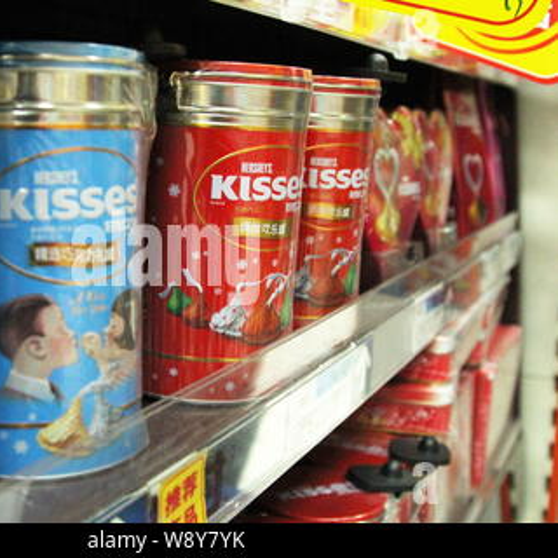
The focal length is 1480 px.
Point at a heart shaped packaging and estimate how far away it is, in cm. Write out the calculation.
Location: (389, 199)
Opposite edges: (384, 112), (389, 276)
Size in pixels = √((389 − 384)² + (276 − 112)²) = 164 px
True size ≈ 13.8 cm
Distance = focal length × true size ÷ size in pixels = 1480 × 13.8 ÷ 164 = 124.5 cm
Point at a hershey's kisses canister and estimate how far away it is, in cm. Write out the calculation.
Location: (58, 255)
Opposite edges: (54, 475), (61, 42)
Size in pixels = √((61 − 54)² + (475 − 42)²) = 433 px
True size ≈ 20.5 cm
Distance = focal length × true size ÷ size in pixels = 1480 × 20.5 ÷ 433 = 70.1 cm
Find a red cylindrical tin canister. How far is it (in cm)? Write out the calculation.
Location: (222, 222)
Opposite edges: (201, 400), (243, 65)
Size in pixels = √((243 − 201)² + (400 − 65)²) = 338 px
True size ≈ 19.1 cm
Distance = focal length × true size ÷ size in pixels = 1480 × 19.1 ÷ 338 = 83.6 cm
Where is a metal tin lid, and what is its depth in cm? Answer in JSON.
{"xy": [63, 86], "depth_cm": 68.5}
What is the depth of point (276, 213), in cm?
84.5
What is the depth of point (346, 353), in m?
0.990
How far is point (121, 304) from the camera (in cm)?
73.4
